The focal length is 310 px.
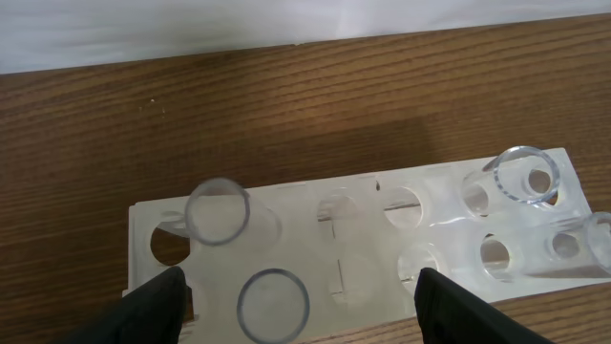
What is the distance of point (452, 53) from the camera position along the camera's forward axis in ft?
0.858

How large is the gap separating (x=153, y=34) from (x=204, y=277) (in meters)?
0.191

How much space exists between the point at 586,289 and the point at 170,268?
26.7 centimetres

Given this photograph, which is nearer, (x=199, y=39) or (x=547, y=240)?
(x=547, y=240)

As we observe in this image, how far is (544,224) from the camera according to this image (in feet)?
0.418

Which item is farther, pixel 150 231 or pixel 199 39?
pixel 199 39

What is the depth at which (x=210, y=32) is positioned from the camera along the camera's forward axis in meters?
0.230

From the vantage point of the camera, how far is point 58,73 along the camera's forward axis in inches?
9.11

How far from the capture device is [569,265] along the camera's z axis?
0.119m

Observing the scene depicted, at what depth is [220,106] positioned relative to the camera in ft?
0.758

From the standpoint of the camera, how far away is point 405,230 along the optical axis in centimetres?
12.2

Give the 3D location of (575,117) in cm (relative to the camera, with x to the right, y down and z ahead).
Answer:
(22.5, -4.6, 25.0)

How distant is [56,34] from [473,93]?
311 millimetres

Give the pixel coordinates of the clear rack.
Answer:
(353, 238)

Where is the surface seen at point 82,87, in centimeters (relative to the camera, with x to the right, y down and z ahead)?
(-16.2, -6.4, 22.9)

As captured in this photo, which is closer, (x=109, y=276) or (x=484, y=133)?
(x=109, y=276)

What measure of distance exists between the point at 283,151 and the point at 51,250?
0.161m

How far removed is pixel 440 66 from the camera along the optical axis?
0.256 metres
